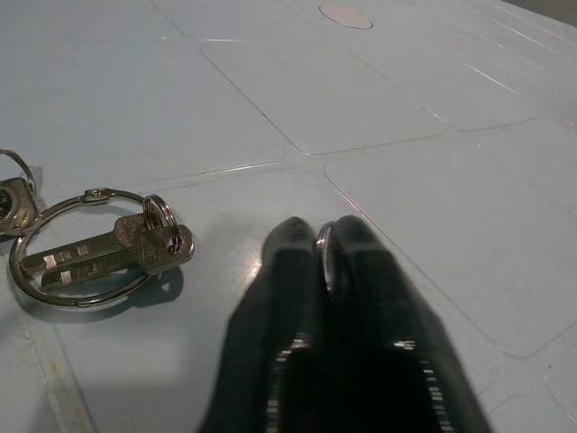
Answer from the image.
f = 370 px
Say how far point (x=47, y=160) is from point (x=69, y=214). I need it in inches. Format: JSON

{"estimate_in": 1.0}

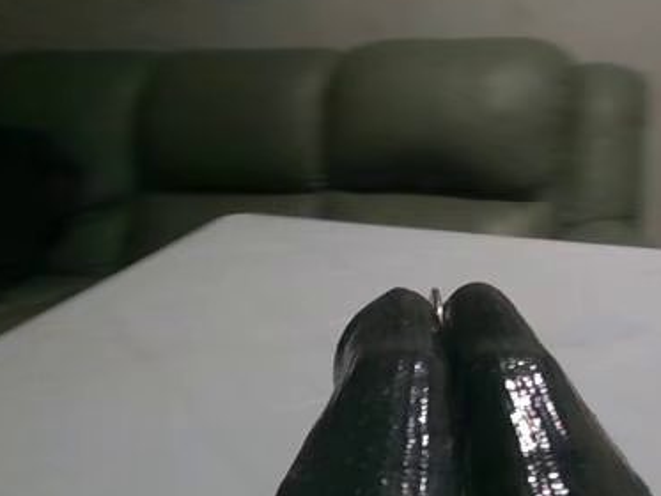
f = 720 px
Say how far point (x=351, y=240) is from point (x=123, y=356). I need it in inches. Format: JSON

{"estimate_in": 15.5}

